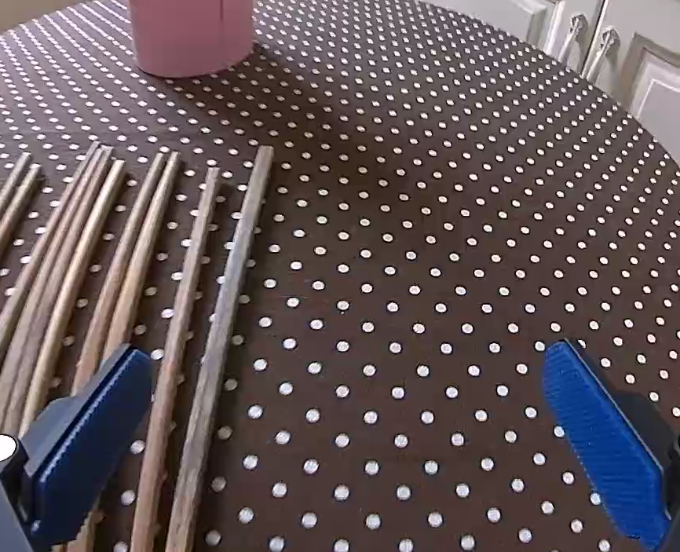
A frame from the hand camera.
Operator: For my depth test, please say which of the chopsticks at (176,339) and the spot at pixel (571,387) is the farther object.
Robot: chopsticks at (176,339)
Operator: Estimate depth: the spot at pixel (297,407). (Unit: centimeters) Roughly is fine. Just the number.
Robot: 15
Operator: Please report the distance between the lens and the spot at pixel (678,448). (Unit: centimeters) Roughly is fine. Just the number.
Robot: 7
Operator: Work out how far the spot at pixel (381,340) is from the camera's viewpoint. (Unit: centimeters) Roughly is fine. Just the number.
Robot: 16
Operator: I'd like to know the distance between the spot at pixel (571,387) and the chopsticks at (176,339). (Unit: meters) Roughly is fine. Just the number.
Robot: 0.12
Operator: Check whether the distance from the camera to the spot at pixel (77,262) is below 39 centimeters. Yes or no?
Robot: Yes
